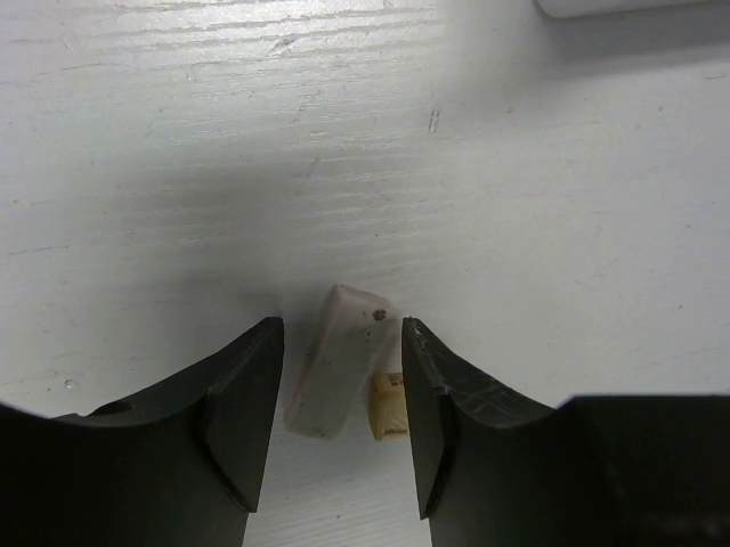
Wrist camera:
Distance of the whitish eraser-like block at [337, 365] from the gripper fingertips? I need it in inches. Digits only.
0.5
